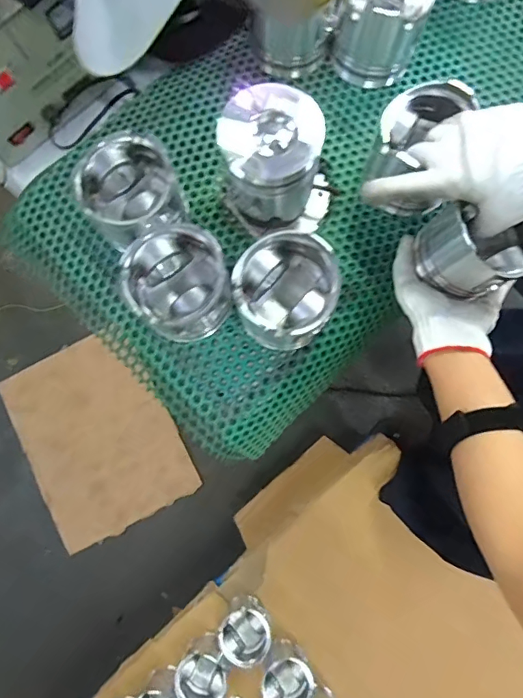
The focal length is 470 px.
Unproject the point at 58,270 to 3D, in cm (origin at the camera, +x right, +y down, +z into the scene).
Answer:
(-22.1, -8.6, 51.6)

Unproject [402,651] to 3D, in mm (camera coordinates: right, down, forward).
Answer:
(276, 593, 928)

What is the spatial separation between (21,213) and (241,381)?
0.309m

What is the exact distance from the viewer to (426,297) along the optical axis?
454mm

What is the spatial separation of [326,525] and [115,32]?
0.845 m

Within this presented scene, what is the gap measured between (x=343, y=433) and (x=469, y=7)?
36.93 inches

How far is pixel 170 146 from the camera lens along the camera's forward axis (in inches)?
20.77

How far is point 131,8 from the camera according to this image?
0.445 meters

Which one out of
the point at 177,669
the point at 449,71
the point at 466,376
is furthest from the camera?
the point at 177,669

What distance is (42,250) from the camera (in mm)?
519

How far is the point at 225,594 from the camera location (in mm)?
935

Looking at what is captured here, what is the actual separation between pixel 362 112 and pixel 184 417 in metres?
0.390

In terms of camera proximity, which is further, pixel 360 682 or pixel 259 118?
pixel 360 682

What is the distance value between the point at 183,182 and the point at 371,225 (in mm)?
211

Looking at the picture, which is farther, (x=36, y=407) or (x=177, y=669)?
(x=36, y=407)

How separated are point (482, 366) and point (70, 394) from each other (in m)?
1.157

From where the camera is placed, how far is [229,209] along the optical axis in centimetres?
51.8

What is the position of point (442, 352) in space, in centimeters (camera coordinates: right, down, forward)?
(16.6, 0.3, 43.2)

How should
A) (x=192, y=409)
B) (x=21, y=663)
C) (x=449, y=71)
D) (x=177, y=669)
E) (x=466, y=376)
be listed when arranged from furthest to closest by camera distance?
(x=21, y=663), (x=177, y=669), (x=449, y=71), (x=192, y=409), (x=466, y=376)

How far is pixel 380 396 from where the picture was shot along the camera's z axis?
1.285m

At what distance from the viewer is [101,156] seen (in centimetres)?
45.0

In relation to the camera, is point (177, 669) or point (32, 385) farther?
point (32, 385)

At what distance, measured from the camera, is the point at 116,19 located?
0.440 meters
